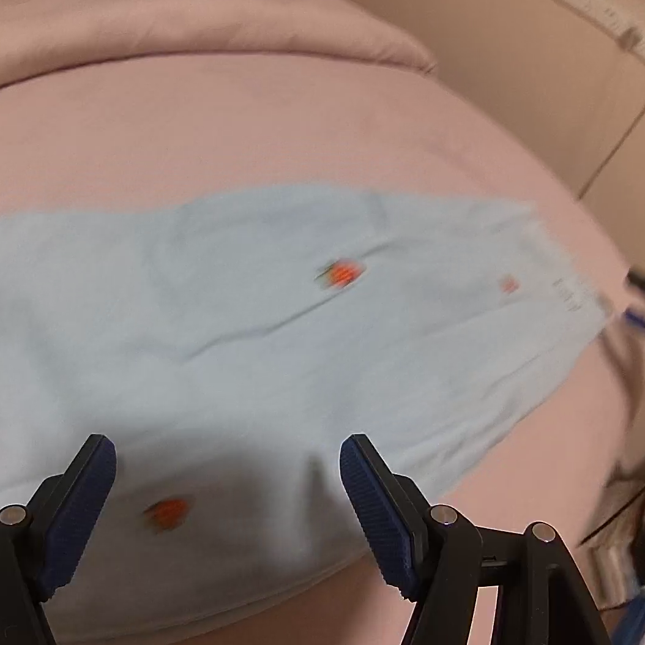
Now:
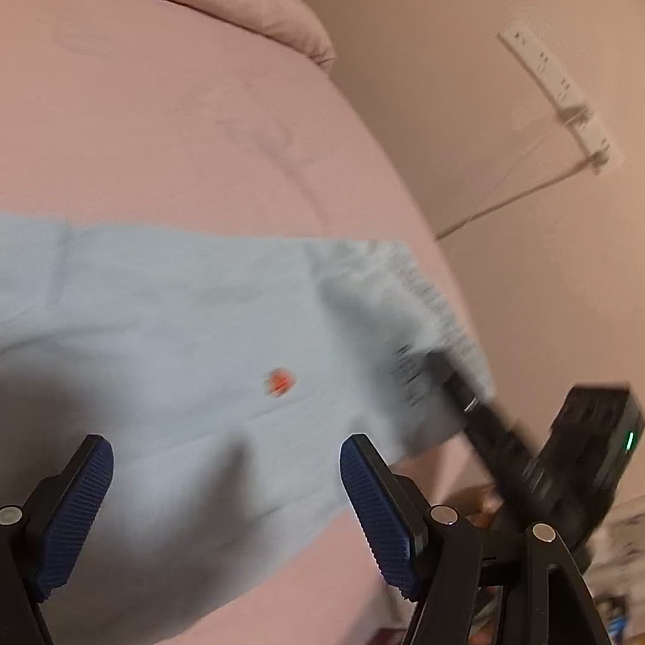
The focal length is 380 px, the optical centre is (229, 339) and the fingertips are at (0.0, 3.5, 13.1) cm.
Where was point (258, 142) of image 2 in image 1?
[426, 145]
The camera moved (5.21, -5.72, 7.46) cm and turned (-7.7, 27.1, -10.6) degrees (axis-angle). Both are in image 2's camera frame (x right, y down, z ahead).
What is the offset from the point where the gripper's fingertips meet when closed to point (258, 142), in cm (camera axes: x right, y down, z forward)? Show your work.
Match in image 1: (426, 145)
Lens distortion: too large to triangulate
Depth ≈ 24.4 cm
Right of the camera ≈ 2.1 cm
Down from the camera ≈ -14.1 cm
Offset = (right, down, depth) - fingertips = (2.1, -14.1, 24.4) - (0.0, 3.5, 13.1) = (2.1, -17.6, 11.3) cm
Between the fingers? no
